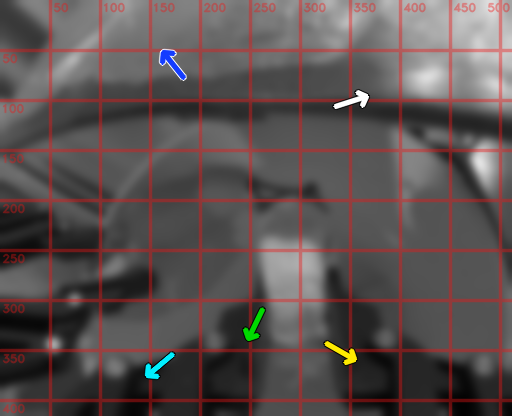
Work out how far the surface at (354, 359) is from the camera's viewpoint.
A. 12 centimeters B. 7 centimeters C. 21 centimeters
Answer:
B
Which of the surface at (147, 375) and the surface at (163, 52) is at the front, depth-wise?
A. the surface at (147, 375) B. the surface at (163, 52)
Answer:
A
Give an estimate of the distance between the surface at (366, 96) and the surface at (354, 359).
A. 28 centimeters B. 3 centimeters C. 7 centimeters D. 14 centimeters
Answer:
C
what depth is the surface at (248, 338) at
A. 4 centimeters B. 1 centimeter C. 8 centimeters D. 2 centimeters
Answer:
C
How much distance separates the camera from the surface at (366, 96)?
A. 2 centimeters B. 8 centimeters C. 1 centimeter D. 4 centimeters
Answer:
B
